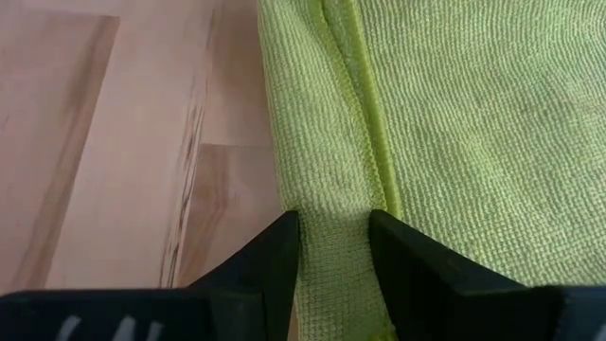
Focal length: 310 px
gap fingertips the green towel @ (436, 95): 6.5 cm
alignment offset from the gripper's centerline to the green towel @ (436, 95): right: 4.2 cm and up: 4.2 cm
